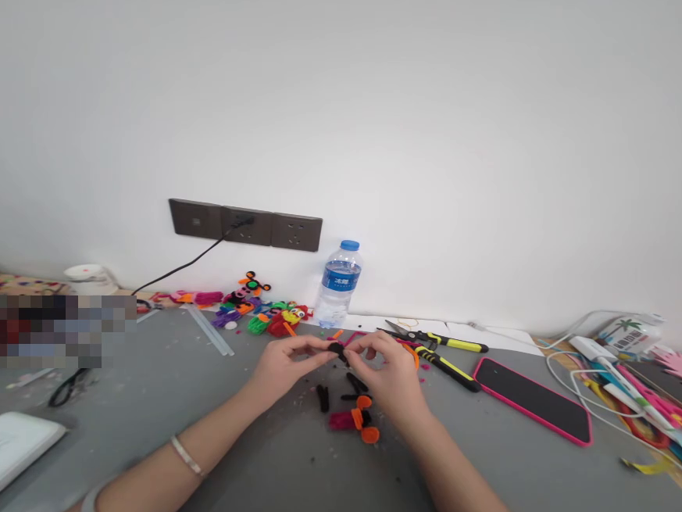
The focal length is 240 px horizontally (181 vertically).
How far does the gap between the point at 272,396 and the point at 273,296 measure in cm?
26.2

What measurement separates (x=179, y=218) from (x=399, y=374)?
1.484 ft

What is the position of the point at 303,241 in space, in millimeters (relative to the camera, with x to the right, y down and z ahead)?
(-66, -35, 429)

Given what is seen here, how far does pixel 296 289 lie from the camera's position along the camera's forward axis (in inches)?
20.07

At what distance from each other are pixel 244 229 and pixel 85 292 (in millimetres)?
355

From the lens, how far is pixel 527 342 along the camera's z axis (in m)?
0.50

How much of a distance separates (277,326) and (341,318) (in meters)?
0.12

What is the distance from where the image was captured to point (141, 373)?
1.158ft

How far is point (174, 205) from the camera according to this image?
1.336ft

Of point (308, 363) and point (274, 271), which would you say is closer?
point (308, 363)

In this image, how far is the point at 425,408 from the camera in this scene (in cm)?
27.0

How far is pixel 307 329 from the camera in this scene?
0.48m

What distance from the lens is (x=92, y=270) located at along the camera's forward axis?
1.621ft

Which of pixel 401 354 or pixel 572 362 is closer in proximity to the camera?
pixel 401 354

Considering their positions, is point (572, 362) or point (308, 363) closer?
point (308, 363)

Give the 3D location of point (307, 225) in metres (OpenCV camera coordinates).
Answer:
(-0.056, -0.068, 0.413)

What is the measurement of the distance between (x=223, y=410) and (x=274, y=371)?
0.228 ft

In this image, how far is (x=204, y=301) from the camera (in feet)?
1.61

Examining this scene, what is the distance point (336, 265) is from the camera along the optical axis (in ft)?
1.38

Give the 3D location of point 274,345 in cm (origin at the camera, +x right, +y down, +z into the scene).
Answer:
(-8.3, 15.0, 31.3)

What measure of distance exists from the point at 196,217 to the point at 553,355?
29.44 inches
